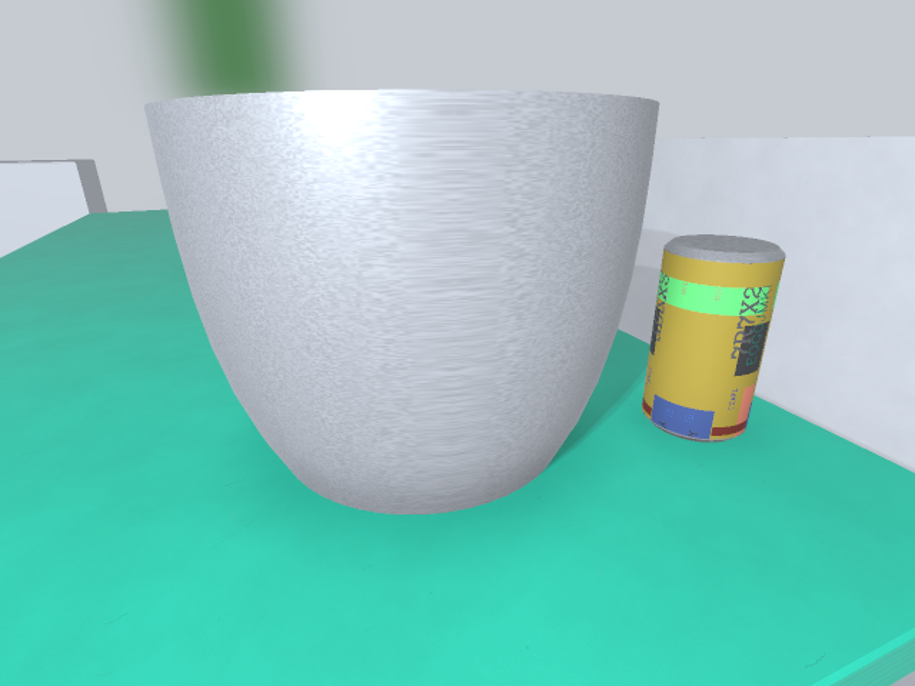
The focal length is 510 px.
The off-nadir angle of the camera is 68°.
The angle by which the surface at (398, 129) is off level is 90°.
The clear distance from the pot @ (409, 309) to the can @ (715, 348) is 28 mm.
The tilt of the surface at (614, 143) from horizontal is 90°.
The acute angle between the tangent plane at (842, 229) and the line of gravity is 0°.
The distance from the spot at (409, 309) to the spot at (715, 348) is 202 mm.
